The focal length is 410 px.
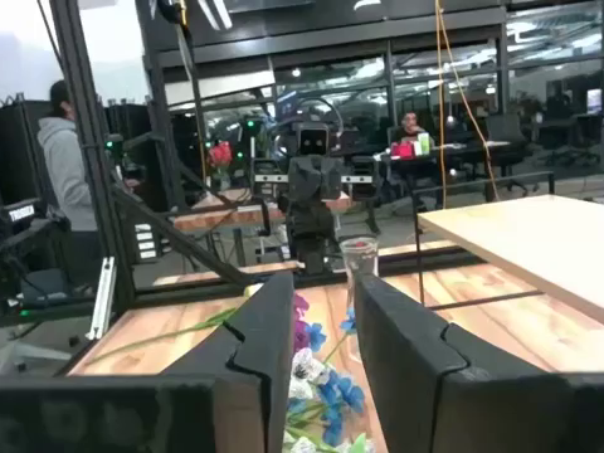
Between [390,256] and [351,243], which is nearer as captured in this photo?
[351,243]

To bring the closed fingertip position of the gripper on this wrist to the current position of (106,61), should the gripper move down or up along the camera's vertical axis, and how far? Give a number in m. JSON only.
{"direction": "up", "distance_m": 1.482}

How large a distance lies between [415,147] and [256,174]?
138.54 inches

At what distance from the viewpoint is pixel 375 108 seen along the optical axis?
4337mm

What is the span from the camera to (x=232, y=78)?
4.087 metres

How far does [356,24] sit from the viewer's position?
4.050 metres

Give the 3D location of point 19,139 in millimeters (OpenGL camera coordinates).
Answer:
(-2229, 690, -3143)

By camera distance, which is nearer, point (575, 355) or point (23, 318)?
point (575, 355)

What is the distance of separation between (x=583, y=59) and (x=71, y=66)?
5008mm

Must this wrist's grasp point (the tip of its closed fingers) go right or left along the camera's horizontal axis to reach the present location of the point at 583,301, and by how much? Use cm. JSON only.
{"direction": "right", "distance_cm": 17.5}

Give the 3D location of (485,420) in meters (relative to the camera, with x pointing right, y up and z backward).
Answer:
(0.021, -0.022, -0.047)

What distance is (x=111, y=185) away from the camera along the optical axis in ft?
2.368

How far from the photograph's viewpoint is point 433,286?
68.8 cm

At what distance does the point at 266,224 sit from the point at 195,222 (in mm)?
316

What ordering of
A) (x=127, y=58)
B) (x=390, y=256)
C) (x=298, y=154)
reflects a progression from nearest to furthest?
1. (x=298, y=154)
2. (x=390, y=256)
3. (x=127, y=58)

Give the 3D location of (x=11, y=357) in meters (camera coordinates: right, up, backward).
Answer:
(-1.701, -0.771, -2.342)

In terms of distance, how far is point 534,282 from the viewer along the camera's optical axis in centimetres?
32.2

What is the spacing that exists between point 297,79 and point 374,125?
3.085 ft

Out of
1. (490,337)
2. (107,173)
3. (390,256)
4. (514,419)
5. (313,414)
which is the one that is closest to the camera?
(514,419)

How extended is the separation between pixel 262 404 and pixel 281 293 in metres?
0.030

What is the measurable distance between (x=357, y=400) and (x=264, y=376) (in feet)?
1.226

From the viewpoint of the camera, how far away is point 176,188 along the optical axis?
198.8 cm

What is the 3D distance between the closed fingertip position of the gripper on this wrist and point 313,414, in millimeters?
322

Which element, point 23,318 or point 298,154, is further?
point 23,318

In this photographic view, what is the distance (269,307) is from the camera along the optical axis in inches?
3.26

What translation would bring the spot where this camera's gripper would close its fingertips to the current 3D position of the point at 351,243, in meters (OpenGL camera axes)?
(0.052, -0.003, -0.388)

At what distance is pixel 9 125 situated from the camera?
3162 mm
